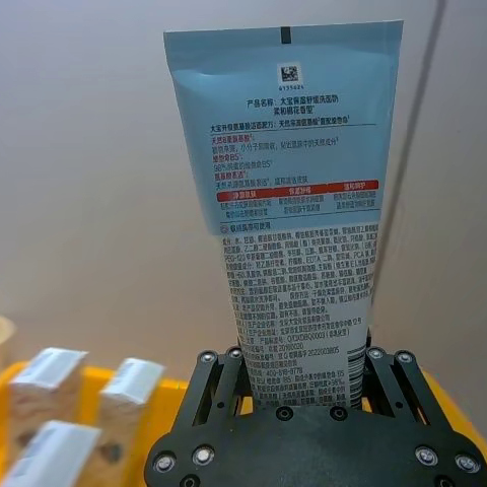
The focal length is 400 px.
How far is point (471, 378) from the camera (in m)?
0.490
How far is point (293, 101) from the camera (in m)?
0.099
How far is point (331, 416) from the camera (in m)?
0.119
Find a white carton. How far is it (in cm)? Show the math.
Pixel: (44, 393)
Opposite edges: (9, 402), (75, 412)
Apparent size = √((75 - 9)² + (412 - 402)²) = 67 px
Real size ≈ 5.4 cm
Distance from the camera = focal length · real size / apparent size = 400 · 5.4 / 67 = 32.2 cm
